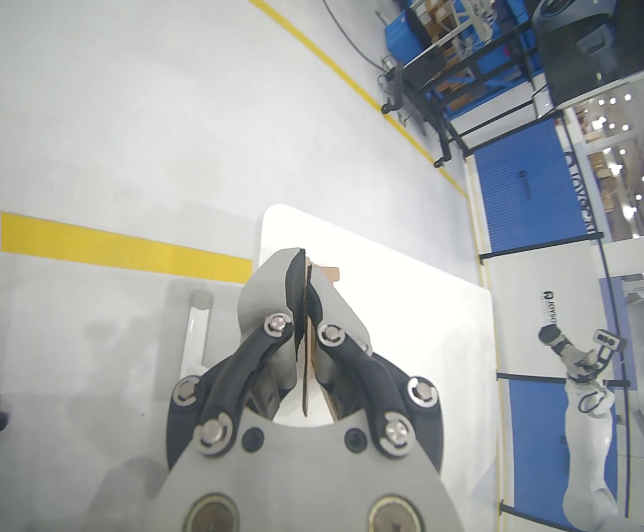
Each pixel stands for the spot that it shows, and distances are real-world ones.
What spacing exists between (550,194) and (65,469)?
4.146m

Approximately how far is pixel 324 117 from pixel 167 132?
3.063 ft

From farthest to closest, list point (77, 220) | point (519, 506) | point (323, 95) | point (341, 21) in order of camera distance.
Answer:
point (519, 506) > point (341, 21) > point (323, 95) > point (77, 220)

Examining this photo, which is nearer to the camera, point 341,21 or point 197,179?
point 197,179

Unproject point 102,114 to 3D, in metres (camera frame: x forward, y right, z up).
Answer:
(0.699, -0.638, 0.485)

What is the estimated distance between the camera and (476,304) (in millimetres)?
772

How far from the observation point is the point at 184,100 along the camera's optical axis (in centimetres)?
87.6

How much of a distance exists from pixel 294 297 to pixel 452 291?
26.05 inches

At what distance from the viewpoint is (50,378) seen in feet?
1.770

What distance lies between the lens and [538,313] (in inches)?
98.08

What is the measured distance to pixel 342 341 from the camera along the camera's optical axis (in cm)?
8.4

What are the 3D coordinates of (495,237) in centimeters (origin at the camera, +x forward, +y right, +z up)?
(296.3, 238.1, 41.4)

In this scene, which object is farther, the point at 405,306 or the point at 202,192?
the point at 202,192

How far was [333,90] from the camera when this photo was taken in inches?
59.64

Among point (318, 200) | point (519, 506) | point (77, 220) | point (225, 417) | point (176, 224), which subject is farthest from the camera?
point (519, 506)

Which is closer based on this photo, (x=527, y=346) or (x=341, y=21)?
(x=341, y=21)

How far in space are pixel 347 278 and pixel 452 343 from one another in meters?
0.442

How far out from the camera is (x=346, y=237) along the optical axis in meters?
0.360

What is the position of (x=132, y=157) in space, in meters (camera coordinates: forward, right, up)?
(0.741, -0.559, 0.360)

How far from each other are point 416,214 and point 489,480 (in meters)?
2.835

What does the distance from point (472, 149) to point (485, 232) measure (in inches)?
49.16

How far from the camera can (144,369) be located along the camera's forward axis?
0.674 metres

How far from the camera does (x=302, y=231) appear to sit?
30.5 cm
